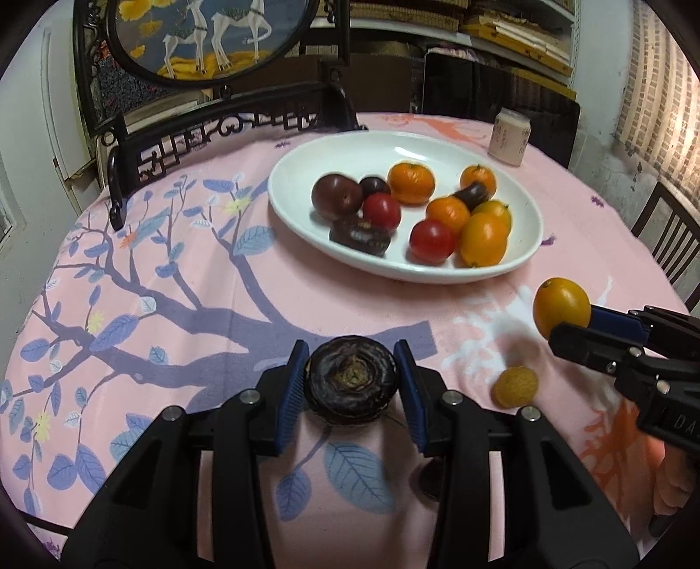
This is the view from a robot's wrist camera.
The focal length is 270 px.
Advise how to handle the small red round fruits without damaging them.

Grip them gently around the sides with light pressure so they don't get squashed.

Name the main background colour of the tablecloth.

Pale pink

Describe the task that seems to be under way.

Grippers are picking up fruit-like items at the table, probably to move them to or from the dish.

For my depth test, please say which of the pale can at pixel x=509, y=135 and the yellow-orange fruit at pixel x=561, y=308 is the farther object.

The pale can.

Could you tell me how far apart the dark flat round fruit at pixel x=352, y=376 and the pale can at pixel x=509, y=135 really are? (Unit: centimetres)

~44.0 cm.

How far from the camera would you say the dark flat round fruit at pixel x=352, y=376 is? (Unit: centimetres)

~10.1 cm.

